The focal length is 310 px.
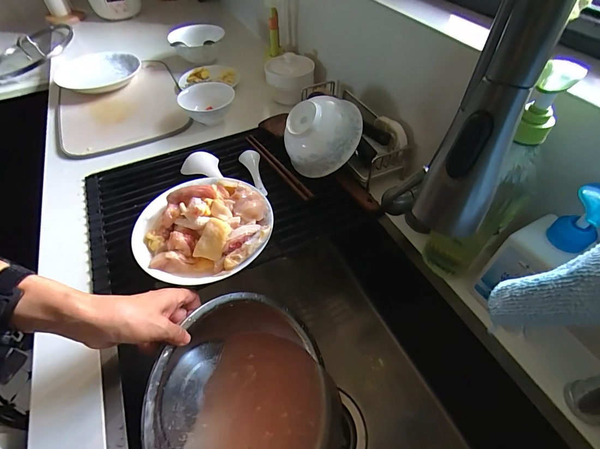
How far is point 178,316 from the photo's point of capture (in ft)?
1.288

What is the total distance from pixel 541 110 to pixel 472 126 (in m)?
0.155

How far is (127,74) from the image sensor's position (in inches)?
32.92

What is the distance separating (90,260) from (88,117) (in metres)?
0.449

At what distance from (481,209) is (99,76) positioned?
109.1 cm

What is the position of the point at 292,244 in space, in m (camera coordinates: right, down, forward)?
(-0.012, 0.031, 0.484)

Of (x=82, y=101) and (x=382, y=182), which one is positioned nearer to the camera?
(x=382, y=182)

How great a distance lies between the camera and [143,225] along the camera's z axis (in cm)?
45.7

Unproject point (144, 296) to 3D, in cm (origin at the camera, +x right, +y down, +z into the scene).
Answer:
(-17.3, 8.0, 34.7)

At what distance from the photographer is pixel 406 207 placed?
1.413 feet

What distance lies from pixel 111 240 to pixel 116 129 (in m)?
0.336

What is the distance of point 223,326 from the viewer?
501 mm

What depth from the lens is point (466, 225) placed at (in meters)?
0.217

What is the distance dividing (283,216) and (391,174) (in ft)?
0.683

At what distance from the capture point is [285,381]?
1.618 feet

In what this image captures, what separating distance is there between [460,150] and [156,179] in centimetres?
54.0

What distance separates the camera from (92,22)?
117.1cm

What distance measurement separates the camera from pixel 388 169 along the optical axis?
1.808 ft

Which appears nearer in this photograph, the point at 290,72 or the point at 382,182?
the point at 382,182

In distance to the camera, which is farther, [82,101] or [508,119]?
[82,101]

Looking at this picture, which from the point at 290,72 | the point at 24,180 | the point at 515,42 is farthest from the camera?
the point at 24,180

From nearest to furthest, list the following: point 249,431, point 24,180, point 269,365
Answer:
point 249,431, point 269,365, point 24,180

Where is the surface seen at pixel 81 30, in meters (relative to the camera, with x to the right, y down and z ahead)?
(-0.835, -0.741, 1.188)
